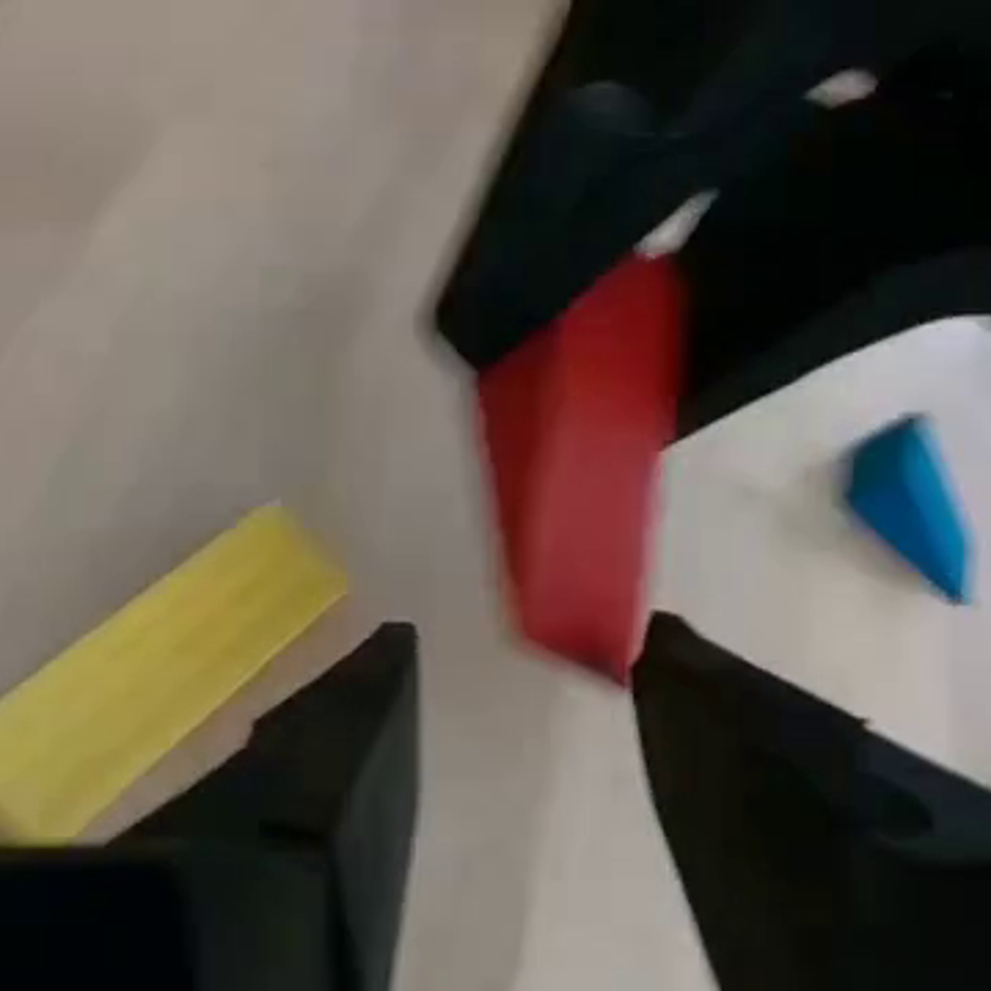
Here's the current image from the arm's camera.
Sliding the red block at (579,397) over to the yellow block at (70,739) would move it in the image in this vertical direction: down.
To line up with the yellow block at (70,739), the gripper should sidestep left.
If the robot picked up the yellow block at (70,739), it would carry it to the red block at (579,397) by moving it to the right in the frame.
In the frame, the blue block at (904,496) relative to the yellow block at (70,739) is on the right.
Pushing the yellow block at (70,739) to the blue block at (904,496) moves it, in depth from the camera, farther
